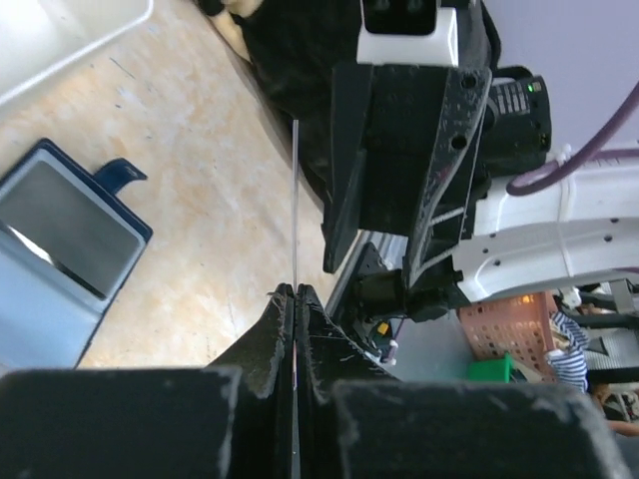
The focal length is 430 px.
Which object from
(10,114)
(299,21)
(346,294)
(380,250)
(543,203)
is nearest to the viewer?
(10,114)

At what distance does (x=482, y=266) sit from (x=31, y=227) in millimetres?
426

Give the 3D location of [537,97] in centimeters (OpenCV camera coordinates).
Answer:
(15.0, -9.8, 30.3)

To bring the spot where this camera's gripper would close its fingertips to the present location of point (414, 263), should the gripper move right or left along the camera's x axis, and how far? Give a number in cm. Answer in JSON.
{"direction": "right", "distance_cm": 5.2}

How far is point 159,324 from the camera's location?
32.8 cm

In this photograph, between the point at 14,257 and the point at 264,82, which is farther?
the point at 264,82

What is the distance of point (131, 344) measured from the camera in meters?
0.304

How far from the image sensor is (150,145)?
362 millimetres

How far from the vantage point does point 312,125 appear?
0.507 m

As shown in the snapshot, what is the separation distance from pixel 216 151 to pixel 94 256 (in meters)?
0.187

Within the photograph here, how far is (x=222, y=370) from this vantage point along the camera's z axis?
34 millimetres

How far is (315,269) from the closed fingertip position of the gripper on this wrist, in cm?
38.7

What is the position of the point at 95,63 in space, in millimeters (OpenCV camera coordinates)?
(-181, -142, 335)

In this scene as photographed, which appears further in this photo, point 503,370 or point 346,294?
point 503,370

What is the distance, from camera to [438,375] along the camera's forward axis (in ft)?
2.550

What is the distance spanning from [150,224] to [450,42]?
254 millimetres

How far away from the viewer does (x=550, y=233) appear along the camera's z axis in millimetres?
457

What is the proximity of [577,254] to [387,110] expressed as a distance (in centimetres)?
30.4

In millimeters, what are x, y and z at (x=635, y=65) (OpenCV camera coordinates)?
(447, -248, 631)

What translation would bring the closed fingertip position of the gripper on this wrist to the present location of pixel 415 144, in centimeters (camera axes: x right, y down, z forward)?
(6.4, -7.5, 10.4)

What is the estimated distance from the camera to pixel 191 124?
412mm

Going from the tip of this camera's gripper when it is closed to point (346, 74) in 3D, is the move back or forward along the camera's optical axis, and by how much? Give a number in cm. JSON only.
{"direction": "forward", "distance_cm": 9.5}

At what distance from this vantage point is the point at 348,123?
0.242 metres

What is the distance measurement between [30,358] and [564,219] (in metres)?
0.414

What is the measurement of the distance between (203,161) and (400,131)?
22.7 cm

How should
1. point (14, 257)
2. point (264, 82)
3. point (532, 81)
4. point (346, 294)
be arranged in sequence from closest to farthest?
point (14, 257) < point (532, 81) < point (264, 82) < point (346, 294)

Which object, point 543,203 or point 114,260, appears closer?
point 114,260
